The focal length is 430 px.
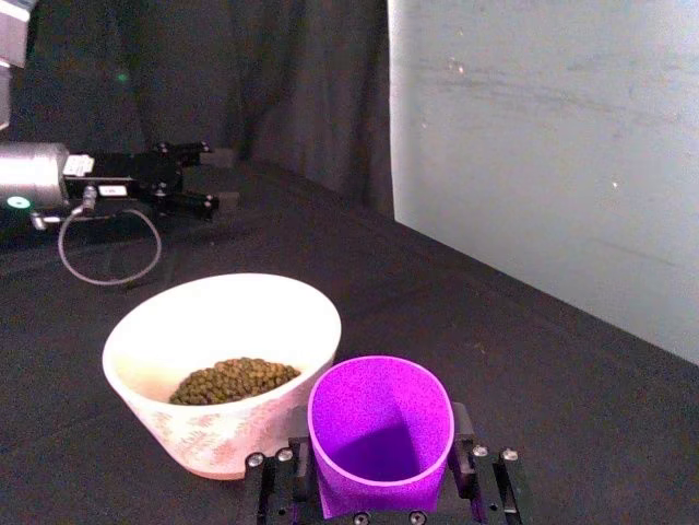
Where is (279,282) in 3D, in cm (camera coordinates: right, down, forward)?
(-5.0, 1.4, 30.6)

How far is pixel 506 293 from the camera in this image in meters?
0.43

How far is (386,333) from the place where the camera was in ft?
1.25

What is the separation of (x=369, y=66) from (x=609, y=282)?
0.59 m

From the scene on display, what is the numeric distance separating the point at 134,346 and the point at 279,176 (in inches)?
22.96

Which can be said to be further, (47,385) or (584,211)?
(584,211)

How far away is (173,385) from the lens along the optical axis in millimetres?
286

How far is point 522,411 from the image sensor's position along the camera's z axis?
0.30m

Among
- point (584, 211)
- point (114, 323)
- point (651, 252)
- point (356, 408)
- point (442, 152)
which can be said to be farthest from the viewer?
point (442, 152)

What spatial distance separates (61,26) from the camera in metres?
0.68

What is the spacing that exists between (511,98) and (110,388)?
28.00 inches

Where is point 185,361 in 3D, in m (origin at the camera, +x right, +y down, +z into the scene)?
(-0.114, 0.068, 0.297)

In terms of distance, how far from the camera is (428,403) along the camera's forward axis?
0.16 m

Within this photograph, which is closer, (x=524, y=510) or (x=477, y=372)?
(x=524, y=510)

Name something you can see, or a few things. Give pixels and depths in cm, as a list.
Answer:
- mung beans (232, 381): 29.6 cm

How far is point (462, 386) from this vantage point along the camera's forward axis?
0.32 metres

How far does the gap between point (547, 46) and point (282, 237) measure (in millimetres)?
498

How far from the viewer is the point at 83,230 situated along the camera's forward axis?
56.5 cm
